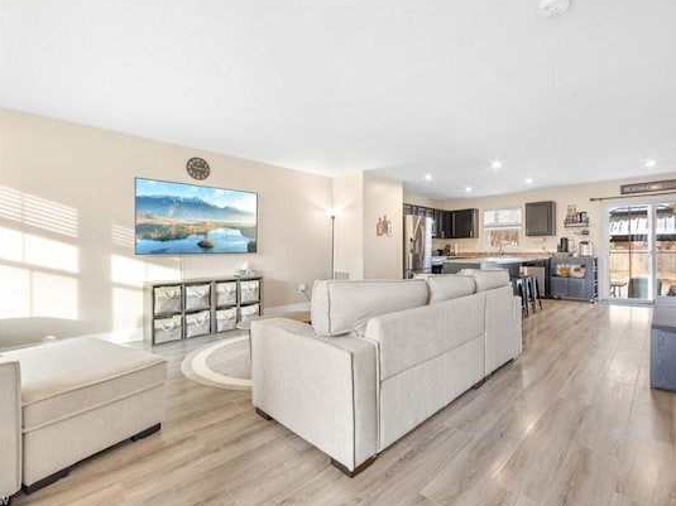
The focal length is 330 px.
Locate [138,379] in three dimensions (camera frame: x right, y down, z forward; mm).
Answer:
(-1080, 683, 1841)

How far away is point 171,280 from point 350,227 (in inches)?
119

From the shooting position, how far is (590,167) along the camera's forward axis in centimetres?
532

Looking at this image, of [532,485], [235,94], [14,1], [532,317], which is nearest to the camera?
[532,485]

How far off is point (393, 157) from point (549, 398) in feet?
11.5

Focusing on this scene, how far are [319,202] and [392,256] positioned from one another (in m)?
1.77

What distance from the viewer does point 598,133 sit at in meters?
3.77

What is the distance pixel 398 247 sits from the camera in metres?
6.64

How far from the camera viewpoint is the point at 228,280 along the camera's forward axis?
4.50 m

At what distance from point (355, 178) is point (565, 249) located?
15.5ft

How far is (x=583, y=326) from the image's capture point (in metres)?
4.40

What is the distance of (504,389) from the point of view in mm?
2503

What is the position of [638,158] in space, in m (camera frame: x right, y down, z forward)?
(4.44, -1.40, 4.82)

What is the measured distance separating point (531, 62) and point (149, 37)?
260cm

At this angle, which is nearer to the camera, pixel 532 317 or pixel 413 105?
pixel 413 105

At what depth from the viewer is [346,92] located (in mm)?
2847

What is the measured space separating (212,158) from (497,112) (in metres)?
3.59

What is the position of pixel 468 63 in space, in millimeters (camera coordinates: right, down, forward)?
(945, -1375, 2391)

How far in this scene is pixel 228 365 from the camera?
122 inches

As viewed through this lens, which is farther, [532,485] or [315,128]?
[315,128]

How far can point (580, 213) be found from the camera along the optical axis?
6747 millimetres

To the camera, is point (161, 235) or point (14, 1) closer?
point (14, 1)

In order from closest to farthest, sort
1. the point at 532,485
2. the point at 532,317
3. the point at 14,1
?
the point at 532,485 → the point at 14,1 → the point at 532,317
